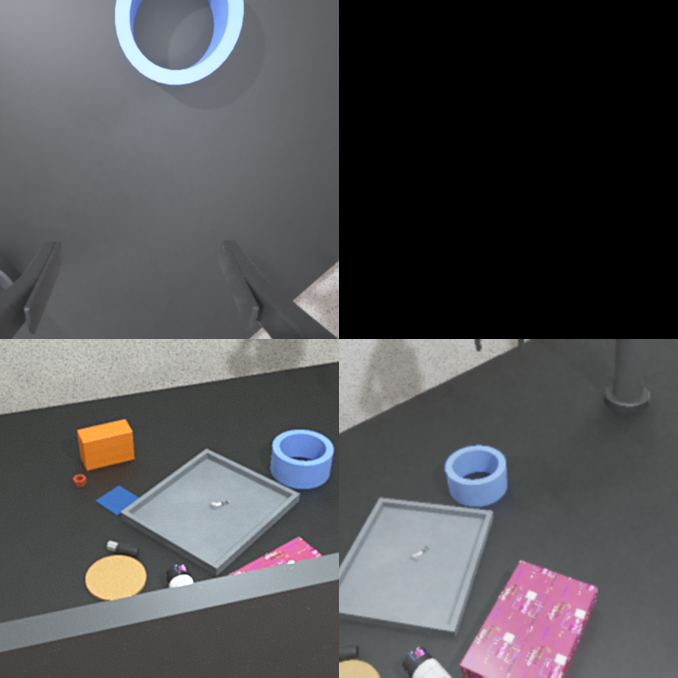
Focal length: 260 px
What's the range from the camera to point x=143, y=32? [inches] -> 9.7 inches
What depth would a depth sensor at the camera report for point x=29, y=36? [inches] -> 9.4 inches
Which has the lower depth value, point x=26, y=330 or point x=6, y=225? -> point x=6, y=225
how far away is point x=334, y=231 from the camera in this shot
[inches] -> 13.0 inches
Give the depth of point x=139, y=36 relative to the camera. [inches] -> 9.7 inches
